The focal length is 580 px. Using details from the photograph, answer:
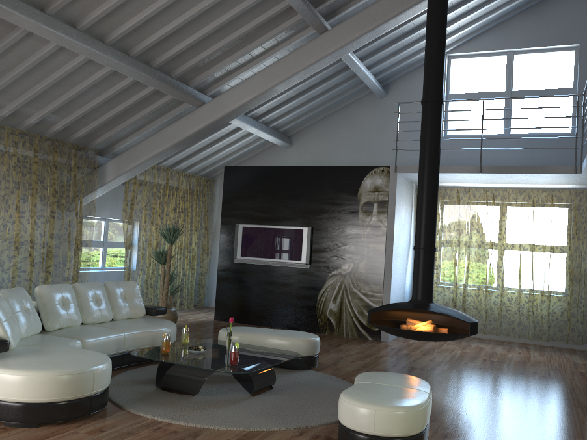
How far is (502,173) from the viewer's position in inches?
317

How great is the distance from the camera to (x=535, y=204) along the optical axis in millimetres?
14546

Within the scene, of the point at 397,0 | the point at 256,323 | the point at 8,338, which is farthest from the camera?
the point at 256,323

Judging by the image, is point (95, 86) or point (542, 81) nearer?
point (95, 86)

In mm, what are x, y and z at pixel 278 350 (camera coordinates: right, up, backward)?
(-146, -1245, -5492)

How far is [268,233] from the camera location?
9294 millimetres

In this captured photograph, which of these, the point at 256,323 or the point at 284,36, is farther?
the point at 256,323

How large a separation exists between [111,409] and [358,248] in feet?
16.8

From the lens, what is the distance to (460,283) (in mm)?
14084

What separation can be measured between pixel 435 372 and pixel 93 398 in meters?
3.89

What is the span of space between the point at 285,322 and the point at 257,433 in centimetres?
517

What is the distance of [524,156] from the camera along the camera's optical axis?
31.2 ft

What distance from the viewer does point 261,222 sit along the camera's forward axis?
9407 mm

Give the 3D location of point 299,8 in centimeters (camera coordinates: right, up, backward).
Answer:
(6, 248, -677)

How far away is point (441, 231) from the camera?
579 inches

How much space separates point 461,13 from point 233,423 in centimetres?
744

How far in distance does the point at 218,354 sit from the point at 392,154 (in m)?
6.26

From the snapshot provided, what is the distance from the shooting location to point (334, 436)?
4022 mm

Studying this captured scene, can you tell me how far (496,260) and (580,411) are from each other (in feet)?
31.0

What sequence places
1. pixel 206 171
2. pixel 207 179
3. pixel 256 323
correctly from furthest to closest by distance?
pixel 207 179 → pixel 206 171 → pixel 256 323

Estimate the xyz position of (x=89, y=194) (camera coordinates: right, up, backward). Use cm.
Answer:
(-467, 58, -1312)

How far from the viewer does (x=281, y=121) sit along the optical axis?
10.5m
